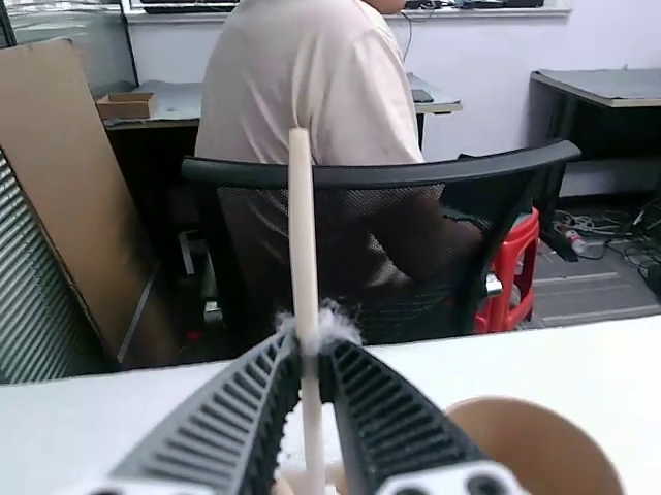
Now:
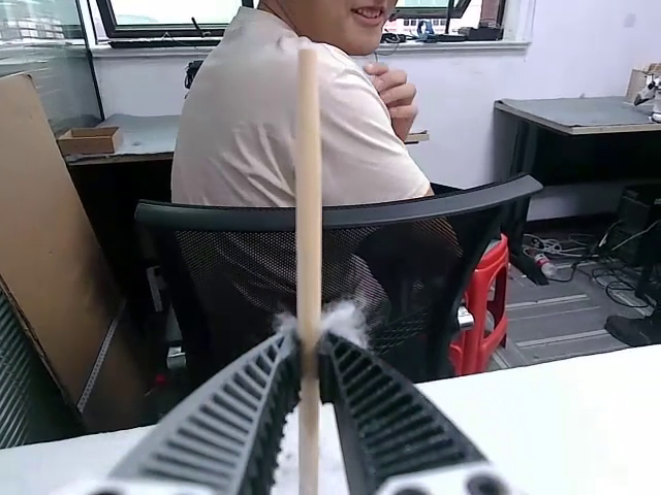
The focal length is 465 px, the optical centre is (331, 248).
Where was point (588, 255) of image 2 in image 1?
[621, 233]
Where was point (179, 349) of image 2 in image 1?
[215, 304]
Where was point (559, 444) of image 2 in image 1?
[579, 399]
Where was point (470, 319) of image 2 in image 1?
[498, 286]
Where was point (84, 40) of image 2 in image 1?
[119, 6]
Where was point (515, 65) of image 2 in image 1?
[555, 33]
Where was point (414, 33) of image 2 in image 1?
[450, 0]
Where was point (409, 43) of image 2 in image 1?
[445, 10]
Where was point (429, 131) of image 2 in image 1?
[462, 101]
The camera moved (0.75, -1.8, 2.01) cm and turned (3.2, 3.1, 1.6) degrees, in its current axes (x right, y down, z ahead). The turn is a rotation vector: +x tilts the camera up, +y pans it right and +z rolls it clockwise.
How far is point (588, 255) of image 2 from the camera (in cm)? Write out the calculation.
Same point in image 1: (621, 233)
Lens distortion: small
With the camera's turn undone = (621, 233) rotated by (-3.2, -3.1, -1.6) degrees = (587, 252)
Parallax in y = 252 - 255 = -3 px, too small to triangulate
Depth by eye ~ 225.0 cm
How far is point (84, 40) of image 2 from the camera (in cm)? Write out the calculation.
Same point in image 1: (119, 6)
Lens distortion: small
With the camera's turn undone = (119, 6) rotated by (-3.2, -3.1, -1.6) degrees = (88, 38)
Parallax in x = 88 - 84 = 4 px, too small to triangulate
Depth by eye ~ 170.9 cm
